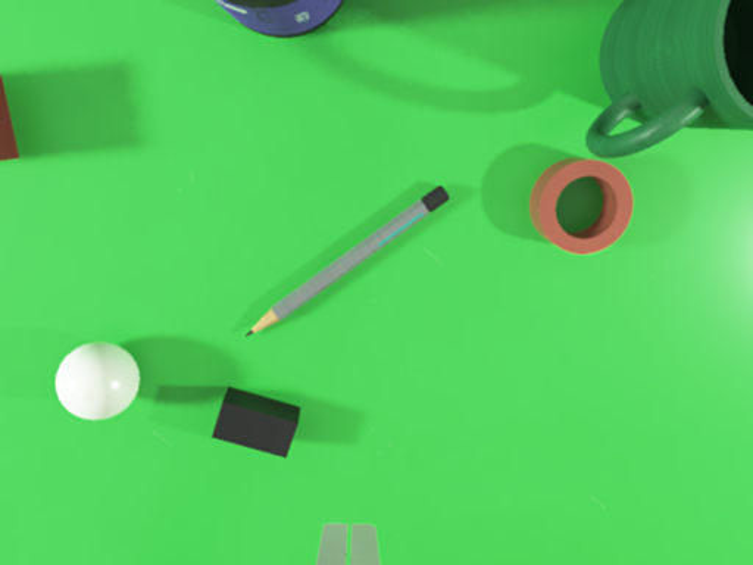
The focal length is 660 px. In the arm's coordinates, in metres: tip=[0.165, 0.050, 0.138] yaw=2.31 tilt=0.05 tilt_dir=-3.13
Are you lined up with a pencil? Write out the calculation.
Pencil: at (353, 258)
Where the gripper would land: (344, 281)
Gap right in the picture: about 0.004 m
Gap up in the picture: about 0.015 m
Picture right, in the arm's axes = (cos(yaw), sin(yaw)) = (cos(2.31), sin(2.31)) = (-0.674, 0.739)
Picture up, in the arm's axes = (-sin(yaw), cos(yaw)) = (-0.739, -0.674)
Move = gap right * picture right + gap up * picture up = 0.004 * (-0.674, 0.739) + 0.015 * (-0.739, -0.674) = (-0.014, -0.007) m
Target = tip + move = (0.165, 0.050) + (-0.014, -0.007) = (0.151, 0.043) m
Distance to move = sqrt((-0.014)^2 + (-0.007)^2) = 0.016 m
Lined up (within 0.02 m)? 0.016 < 0.02, so yes
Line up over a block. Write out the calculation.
Block: at (256, 423)
Where the gripper would land: (344, 281)
Gap right in the picture: about -0.045 m
Gap up in the picture: about -0.074 m
Picture right, in the arm's axes = (cos(yaw), sin(yaw)) = (cos(2.31), sin(2.31)) = (-0.674, 0.739)
Picture up, in the arm's axes = (-sin(yaw), cos(yaw)) = (-0.739, -0.674)
Move = gap right * picture right + gap up * picture up = -0.045 * (-0.674, 0.739) + (-0.074) * (-0.739, -0.674) = (0.085, 0.017) m
Target = tip + move = (0.165, 0.050) + (0.085, 0.017) = (0.250, 0.067) m
Distance to move = sqrt(0.085^2 + 0.017^2) = 0.087 m
Lined up already (within 0.02 m)? 0.087 >= 0.02, so no
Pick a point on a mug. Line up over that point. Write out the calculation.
Mug: at (674, 65)
Where the gripper would land: (344, 281)
Gap right in the picture: about 0.129 m
Gap up in the picture: about 0.111 m
Picture right, in the arm's axes = (cos(yaw), sin(yaw)) = (cos(2.31), sin(2.31)) = (-0.674, 0.739)
Picture up, in the arm's axes = (-sin(yaw), cos(yaw)) = (-0.739, -0.674)
Move = gap right * picture right + gap up * picture up = 0.129 * (-0.674, 0.739) + 0.111 * (-0.739, -0.674) = (-0.169, 0.021) m
Target = tip + move = (0.165, 0.050) + (-0.169, 0.021) = (-0.004, 0.071) m
Distance to move = sqrt((-0.169)^2 + 0.021^2) = 0.170 m
Lined up already (within 0.02 m)? 0.170 >= 0.02, so no
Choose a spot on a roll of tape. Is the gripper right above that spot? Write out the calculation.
Roll of tape: at (609, 212)
Where the gripper would land: (344, 281)
Gap right in the picture: about 0.137 m
Gap up in the picture: about 0.043 m
Picture right, in the arm's axes = (cos(yaw), sin(yaw)) = (cos(2.31), sin(2.31)) = (-0.674, 0.739)
Picture up, in the arm's axes = (-sin(yaw), cos(yaw)) = (-0.739, -0.674)
Move = gap right * picture right + gap up * picture up = 0.137 * (-0.674, 0.739) + 0.043 * (-0.739, -0.674) = (-0.124, 0.072) m
Target = tip + move = (0.165, 0.050) + (-0.124, 0.072) = (0.041, 0.122) m
Distance to move = sqrt((-0.124)^2 + 0.072^2) = 0.143 m
Lined up (within 0.02 m)? 0.143 >= 0.02, so no
